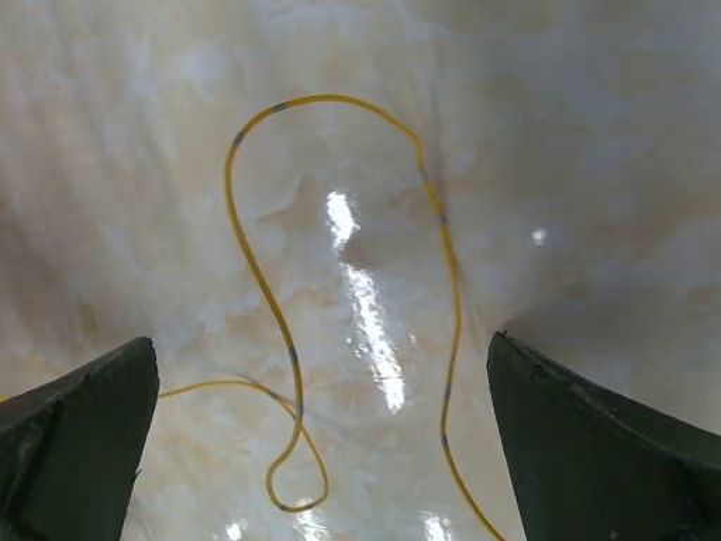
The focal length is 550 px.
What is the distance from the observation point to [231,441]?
22.6 cm

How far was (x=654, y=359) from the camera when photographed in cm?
13.4

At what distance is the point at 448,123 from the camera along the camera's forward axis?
0.465 feet

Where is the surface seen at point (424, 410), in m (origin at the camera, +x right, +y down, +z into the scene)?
(0.020, 0.044, 0.172)

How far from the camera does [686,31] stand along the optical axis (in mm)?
113

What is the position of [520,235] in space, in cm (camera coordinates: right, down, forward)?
(4.0, -0.9, 14.1)

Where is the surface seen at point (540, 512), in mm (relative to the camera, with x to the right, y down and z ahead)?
(37, 50, 115)

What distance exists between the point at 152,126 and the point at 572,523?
0.177m

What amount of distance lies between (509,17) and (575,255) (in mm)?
58

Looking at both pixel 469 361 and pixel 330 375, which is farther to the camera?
pixel 330 375

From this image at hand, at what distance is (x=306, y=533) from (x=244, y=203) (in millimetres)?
134

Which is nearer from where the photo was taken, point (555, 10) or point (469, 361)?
point (555, 10)

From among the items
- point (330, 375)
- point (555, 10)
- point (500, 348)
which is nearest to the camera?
point (555, 10)

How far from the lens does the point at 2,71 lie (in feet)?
0.755

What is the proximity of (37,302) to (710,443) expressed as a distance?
28.8 cm

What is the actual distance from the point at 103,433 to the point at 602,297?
11.7cm

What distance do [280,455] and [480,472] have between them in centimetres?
8.2

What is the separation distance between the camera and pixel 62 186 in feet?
0.763

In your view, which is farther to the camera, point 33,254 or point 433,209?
point 33,254

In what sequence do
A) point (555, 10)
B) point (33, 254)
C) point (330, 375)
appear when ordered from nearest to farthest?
1. point (555, 10)
2. point (330, 375)
3. point (33, 254)

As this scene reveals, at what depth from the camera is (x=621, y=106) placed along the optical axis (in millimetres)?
122

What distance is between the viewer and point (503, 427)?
13.9 cm

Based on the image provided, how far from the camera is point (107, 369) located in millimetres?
113
